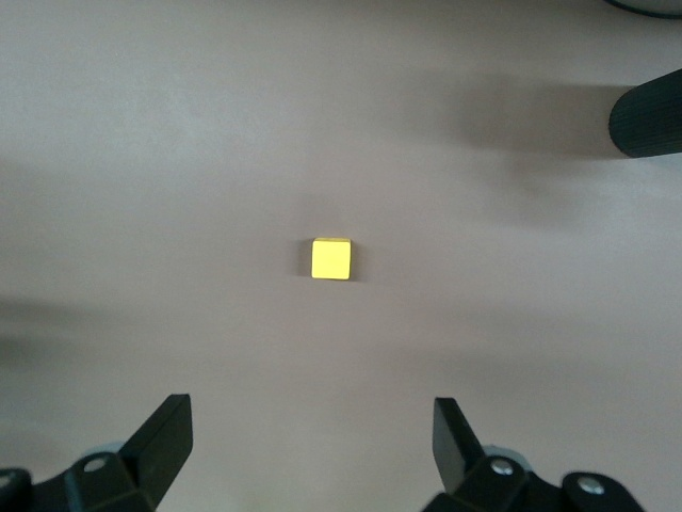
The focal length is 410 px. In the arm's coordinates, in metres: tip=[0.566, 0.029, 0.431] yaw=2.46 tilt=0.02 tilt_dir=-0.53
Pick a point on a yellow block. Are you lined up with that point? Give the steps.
Yellow block: pixel (330, 251)
Where the gripper would land: (339, 268)
Gap right in the image: about -0.010 m
Gap up in the image: about 0.022 m
Image right, in the arm's axes = (cos(yaw), sin(yaw)) = (cos(2.46), sin(2.46)) = (-0.777, 0.630)
Image up, in the arm's axes = (-sin(yaw), cos(yaw)) = (-0.630, -0.777)
Move = gap right * image right + gap up * image up = -0.010 * (-0.777, 0.630) + 0.022 * (-0.630, -0.777) = (-0.006, -0.023) m
Goal = tip + move = (0.566, 0.029) + (-0.006, -0.023) = (0.560, 0.006) m
Distance to move = sqrt((-0.006)^2 + (-0.023)^2) = 0.024 m
Lined up (within 0.02 m)? 0.024 >= 0.02, so no
